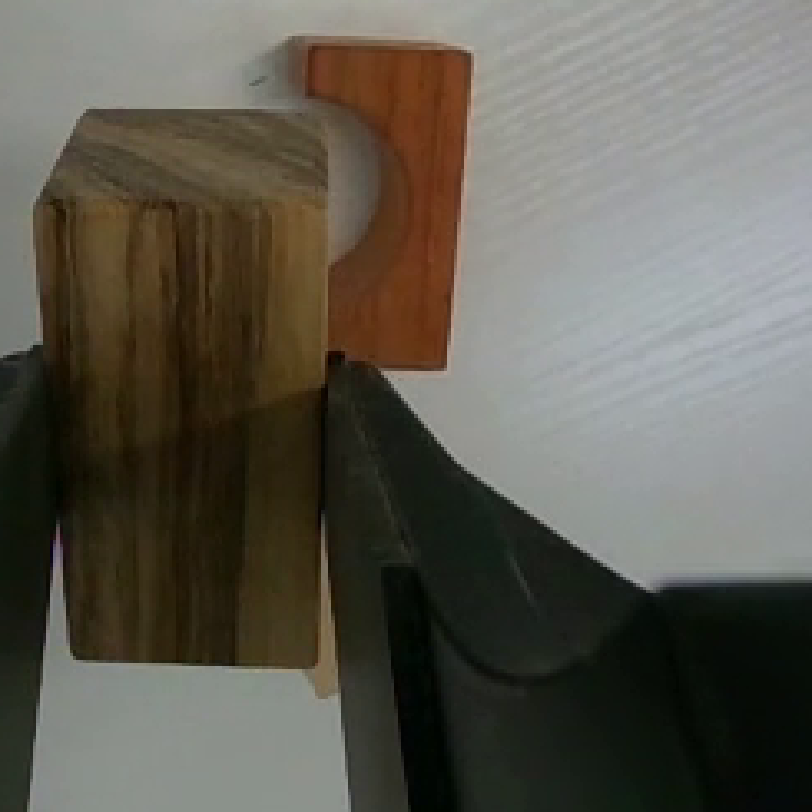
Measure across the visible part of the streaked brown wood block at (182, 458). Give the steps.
True size: about 6.3 cm
Opposite edges: (182, 114), (182, 661)
Apparent size = 661 - 114 = 547 px
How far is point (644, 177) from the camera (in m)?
0.268
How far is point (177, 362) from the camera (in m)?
0.135
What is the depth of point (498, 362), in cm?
27.3
